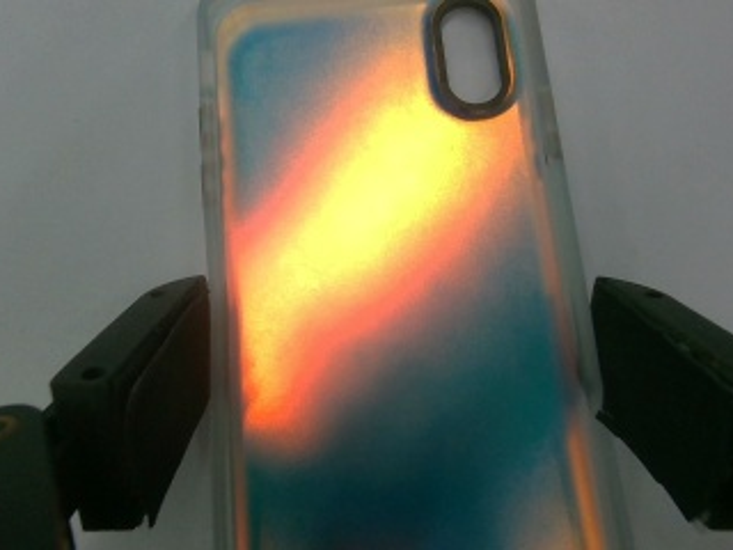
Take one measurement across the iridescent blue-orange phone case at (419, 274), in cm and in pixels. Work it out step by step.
Real size ≈ 6.8 cm
Edge pixels: (212, 281), (583, 269)
Apparent size = √((583 − 212)² + (281 − 269)²) = 371 px
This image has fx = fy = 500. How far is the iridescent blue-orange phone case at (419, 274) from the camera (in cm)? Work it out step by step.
Depth = focal length × real size / apparent size = 500 × 6.8 / 371 = 9.2 cm
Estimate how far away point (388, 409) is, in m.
0.086
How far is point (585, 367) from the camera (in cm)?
8.7
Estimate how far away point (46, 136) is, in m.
0.112
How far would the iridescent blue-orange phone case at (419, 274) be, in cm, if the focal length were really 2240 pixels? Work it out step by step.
Depth = focal length × real size / apparent size = 2240 × 6.8 / 371 = 41.1 cm
